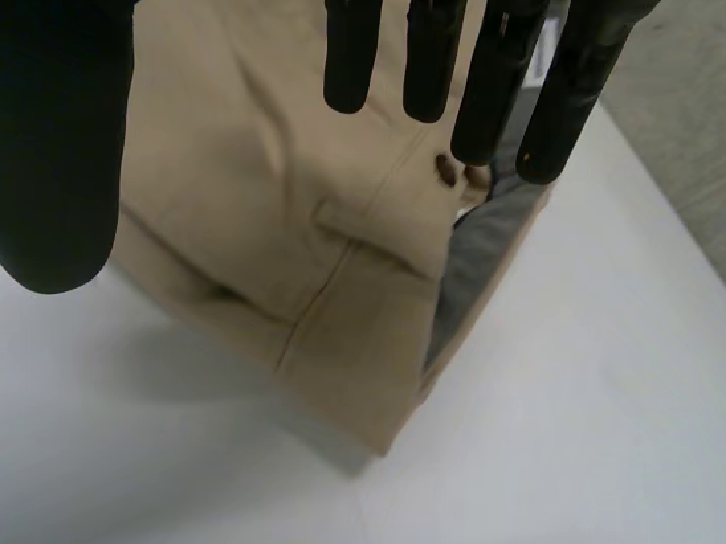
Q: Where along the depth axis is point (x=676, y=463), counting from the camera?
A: 30.0 cm
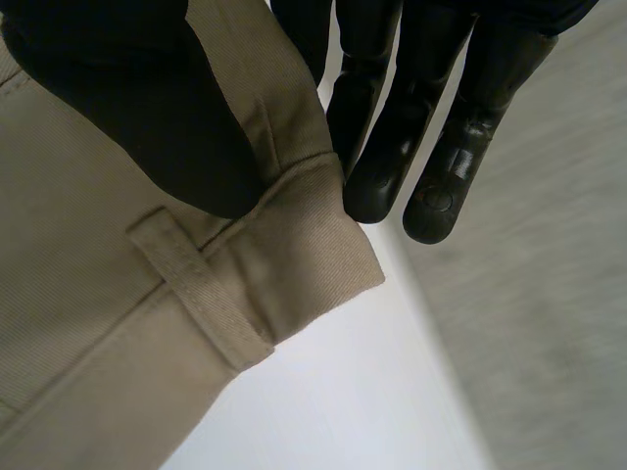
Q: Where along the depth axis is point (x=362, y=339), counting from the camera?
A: 44.4 cm
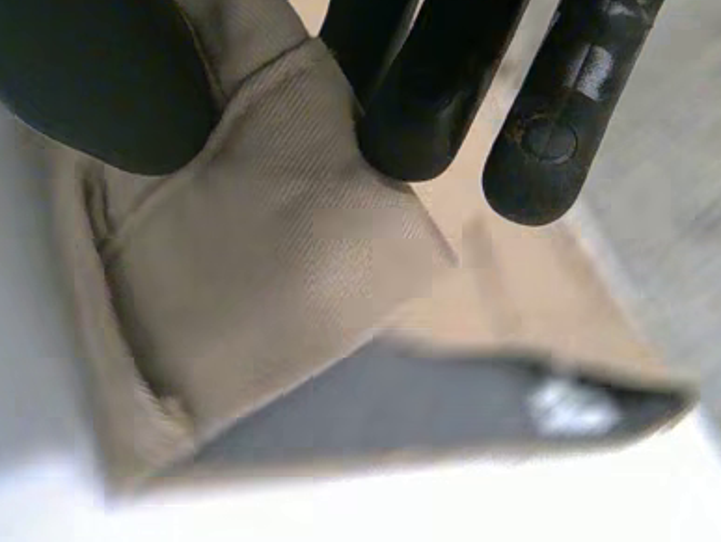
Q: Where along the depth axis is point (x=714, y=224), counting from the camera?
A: 53.0 cm
